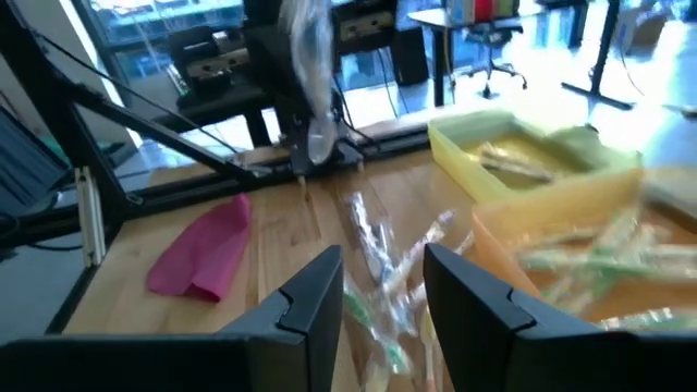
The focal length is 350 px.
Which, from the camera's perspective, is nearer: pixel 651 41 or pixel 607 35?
pixel 607 35

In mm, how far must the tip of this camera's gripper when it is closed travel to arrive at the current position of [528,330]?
55

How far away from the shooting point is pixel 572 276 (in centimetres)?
35.0

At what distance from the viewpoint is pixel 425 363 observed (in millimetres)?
305

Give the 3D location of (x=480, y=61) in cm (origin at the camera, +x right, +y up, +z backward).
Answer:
(123.1, 131.7, -345.7)

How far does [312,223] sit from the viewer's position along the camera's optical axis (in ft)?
1.68

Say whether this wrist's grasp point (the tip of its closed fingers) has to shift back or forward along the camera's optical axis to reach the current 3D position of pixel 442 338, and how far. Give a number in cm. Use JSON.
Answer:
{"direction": "back", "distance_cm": 2.0}

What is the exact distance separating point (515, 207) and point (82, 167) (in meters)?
0.61

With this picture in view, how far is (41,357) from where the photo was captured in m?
0.03

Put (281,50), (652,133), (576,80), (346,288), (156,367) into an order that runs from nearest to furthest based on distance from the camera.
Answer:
(156,367) → (281,50) → (346,288) → (652,133) → (576,80)

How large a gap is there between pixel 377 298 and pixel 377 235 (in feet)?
0.35

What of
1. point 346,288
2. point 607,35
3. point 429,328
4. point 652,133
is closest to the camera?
point 429,328

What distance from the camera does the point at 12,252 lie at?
57.3cm

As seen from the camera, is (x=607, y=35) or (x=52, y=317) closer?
(x=52, y=317)

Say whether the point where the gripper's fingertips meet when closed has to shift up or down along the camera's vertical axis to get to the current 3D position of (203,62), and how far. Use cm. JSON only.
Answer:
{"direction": "up", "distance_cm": 12.1}

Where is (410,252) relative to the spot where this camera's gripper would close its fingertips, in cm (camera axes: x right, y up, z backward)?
(5.4, -4.9, -30.8)

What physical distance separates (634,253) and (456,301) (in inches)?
15.23

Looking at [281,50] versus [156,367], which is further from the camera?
[281,50]

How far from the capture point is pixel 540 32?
11.968 ft

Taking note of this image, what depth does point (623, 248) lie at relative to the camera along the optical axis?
0.37 meters

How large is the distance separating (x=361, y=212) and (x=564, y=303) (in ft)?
0.86

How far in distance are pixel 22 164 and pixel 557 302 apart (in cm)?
342.2

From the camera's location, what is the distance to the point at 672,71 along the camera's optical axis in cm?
301.6

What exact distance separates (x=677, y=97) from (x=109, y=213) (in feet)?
11.47

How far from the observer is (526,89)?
9.934ft

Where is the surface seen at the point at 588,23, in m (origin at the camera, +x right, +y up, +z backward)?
(2.405, 1.776, -3.605)

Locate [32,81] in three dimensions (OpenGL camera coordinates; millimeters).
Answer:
(-422, 149, -455)
